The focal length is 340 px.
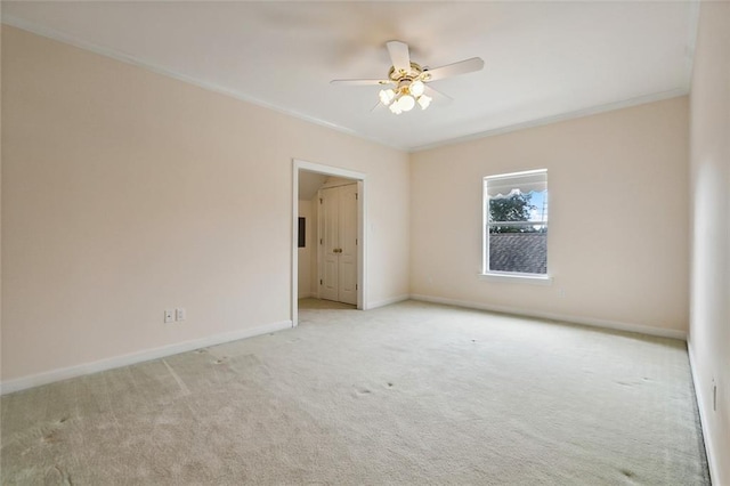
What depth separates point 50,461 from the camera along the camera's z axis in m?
1.74

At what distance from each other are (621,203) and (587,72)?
1713 millimetres

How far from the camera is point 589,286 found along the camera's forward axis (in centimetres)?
438

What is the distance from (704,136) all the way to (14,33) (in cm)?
497

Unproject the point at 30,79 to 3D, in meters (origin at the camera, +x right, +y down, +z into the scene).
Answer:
(-2.56, -1.25, 2.58)

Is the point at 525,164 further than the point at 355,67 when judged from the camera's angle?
Yes

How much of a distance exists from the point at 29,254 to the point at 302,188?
13.4ft

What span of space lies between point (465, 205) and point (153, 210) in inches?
172

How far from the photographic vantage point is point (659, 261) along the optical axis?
3.88 m

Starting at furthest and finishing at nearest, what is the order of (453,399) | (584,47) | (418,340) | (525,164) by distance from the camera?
(525,164)
(418,340)
(584,47)
(453,399)

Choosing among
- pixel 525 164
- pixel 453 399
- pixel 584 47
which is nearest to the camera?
pixel 453 399

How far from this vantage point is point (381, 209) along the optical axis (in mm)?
5742

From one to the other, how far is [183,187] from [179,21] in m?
1.47

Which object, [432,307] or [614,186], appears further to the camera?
[432,307]

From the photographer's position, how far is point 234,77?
3398mm

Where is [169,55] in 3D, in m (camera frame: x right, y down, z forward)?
(-1.74, -1.66, 3.00)

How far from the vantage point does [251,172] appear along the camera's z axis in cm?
395

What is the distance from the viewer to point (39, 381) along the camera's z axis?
261 centimetres

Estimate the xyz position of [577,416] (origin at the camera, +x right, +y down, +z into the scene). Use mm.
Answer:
(1363, 1114, 2166)

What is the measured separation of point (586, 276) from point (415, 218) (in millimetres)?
2818

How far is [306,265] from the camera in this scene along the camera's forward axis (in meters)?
6.67

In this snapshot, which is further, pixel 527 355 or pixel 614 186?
pixel 614 186

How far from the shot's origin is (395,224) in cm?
602
